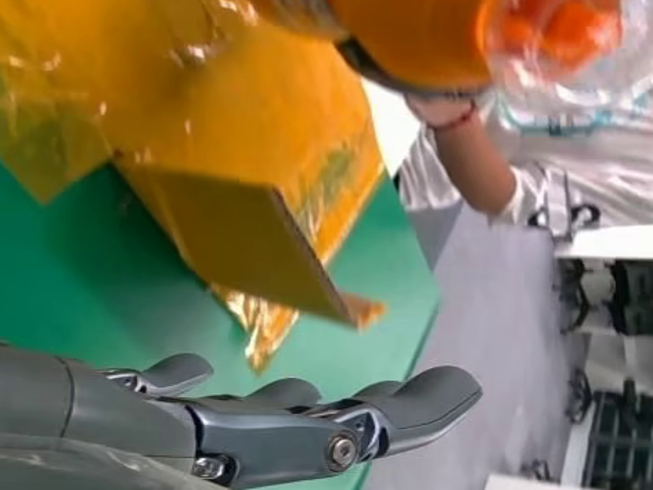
1. Find which of pixel (3, 233) and pixel (644, 165) lies farther from the camera.
Pixel (644, 165)
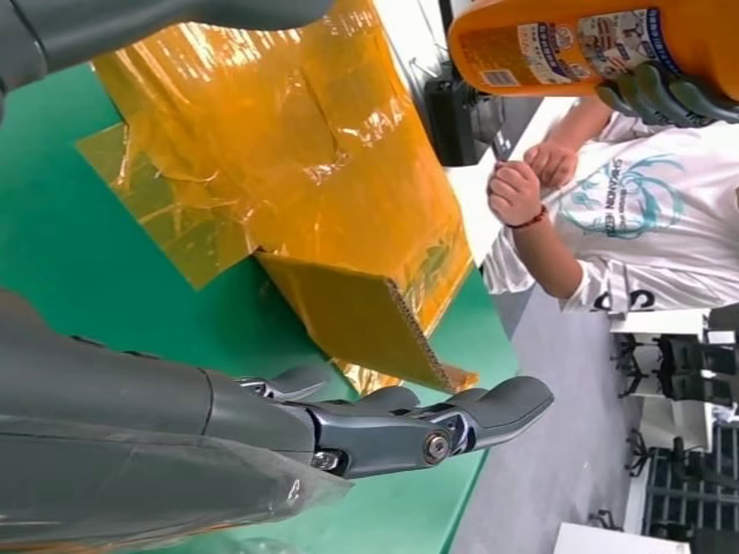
2. Find which of pixel (502, 184) and pixel (629, 276) lies farther from the camera.
Pixel (629, 276)
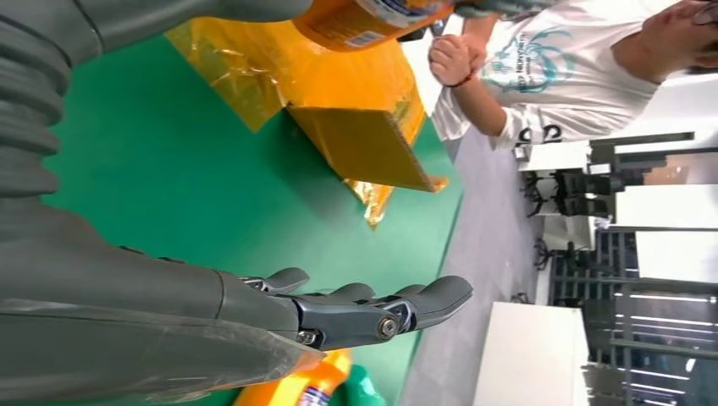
3. Find which of pixel (555, 50) and pixel (349, 277) lies farther from the camera.
Pixel (555, 50)
